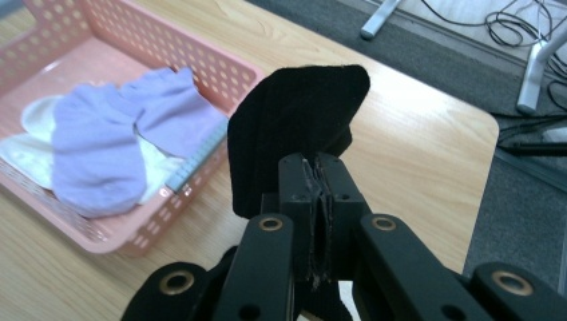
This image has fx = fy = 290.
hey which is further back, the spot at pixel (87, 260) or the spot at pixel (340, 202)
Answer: the spot at pixel (87, 260)
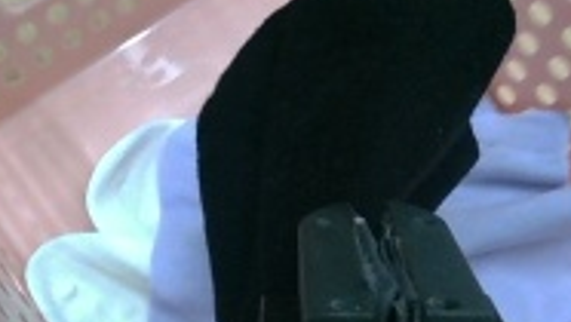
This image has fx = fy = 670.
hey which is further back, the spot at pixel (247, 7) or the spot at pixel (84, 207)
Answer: the spot at pixel (247, 7)
